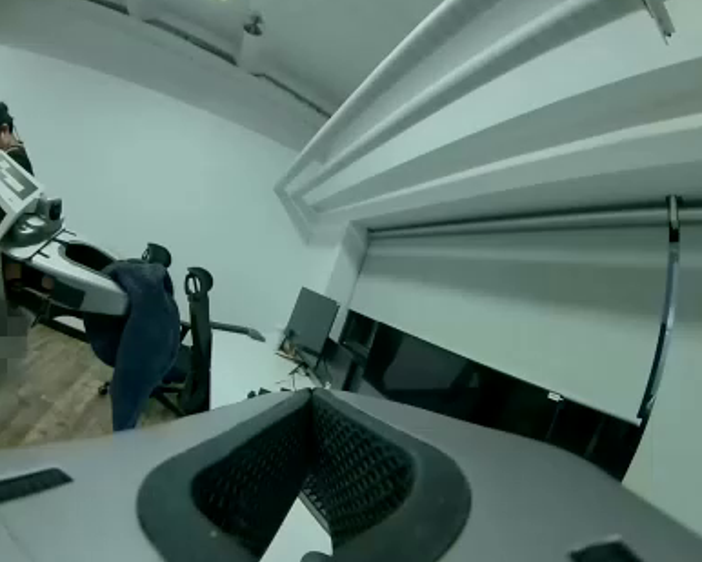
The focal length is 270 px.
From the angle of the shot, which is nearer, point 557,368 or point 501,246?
point 557,368

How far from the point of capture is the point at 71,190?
155.3 cm

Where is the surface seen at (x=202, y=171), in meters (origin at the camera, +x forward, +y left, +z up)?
(2.161, 1.336, 0.991)

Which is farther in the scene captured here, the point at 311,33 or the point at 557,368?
the point at 311,33

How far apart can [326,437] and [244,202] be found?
2.62 meters

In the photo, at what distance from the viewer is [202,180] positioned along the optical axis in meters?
2.17

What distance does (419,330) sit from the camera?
1.42m

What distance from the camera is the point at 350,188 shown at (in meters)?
1.97

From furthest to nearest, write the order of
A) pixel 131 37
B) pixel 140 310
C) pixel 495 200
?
pixel 131 37, pixel 495 200, pixel 140 310

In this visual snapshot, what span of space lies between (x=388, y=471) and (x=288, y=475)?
0.04m

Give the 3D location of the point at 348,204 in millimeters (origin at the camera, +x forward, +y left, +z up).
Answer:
(2202, 16, 625)

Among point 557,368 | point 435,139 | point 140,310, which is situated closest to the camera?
point 140,310

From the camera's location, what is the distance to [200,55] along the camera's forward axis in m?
2.00

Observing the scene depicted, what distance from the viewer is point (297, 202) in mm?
2680

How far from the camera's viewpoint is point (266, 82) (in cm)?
240.2

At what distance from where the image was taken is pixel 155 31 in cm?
168.5

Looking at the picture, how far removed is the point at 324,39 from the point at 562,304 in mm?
2553

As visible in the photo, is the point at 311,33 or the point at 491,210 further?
the point at 311,33

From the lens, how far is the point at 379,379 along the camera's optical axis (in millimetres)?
898

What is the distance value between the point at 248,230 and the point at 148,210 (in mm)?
923

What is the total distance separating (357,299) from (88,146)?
8.789 ft

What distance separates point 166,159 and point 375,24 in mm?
2089

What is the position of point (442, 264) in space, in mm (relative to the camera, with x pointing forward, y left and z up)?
(1426, -482, 82)
